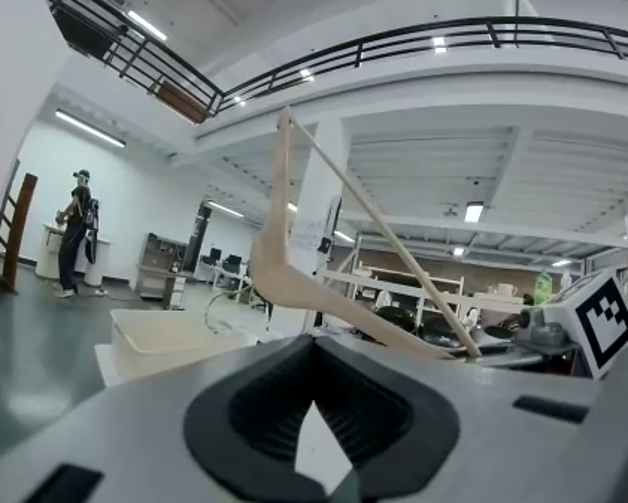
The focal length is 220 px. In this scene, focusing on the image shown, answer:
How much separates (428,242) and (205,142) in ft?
10.008

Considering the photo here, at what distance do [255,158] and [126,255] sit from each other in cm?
290.9

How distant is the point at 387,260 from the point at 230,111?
203.07 inches

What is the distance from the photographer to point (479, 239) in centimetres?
138.3

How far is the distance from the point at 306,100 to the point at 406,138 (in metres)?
1.085

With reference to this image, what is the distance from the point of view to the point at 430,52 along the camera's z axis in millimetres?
1613

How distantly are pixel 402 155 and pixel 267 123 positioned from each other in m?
1.565

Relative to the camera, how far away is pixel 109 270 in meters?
3.139

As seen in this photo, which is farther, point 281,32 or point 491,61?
point 281,32

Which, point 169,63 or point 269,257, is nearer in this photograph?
point 269,257

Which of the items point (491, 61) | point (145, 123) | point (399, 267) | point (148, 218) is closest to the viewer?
point (491, 61)

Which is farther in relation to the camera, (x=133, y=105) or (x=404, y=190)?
(x=404, y=190)

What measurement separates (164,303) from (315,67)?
4.759 metres

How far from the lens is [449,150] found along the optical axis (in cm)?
203.4

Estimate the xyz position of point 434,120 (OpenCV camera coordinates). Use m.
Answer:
(0.918, -0.975, 1.409)

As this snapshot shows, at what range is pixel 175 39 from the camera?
3.539 m

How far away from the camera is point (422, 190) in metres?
3.064

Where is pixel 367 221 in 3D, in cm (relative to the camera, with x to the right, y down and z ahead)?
(37.9, -20.8, 155.1)

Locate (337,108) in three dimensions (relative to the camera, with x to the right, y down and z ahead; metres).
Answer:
(0.202, -1.196, 1.659)

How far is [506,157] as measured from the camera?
1665mm

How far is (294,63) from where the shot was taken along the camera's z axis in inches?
93.66

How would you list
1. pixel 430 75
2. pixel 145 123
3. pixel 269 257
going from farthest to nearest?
pixel 145 123, pixel 430 75, pixel 269 257

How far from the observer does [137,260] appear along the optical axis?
3568 millimetres
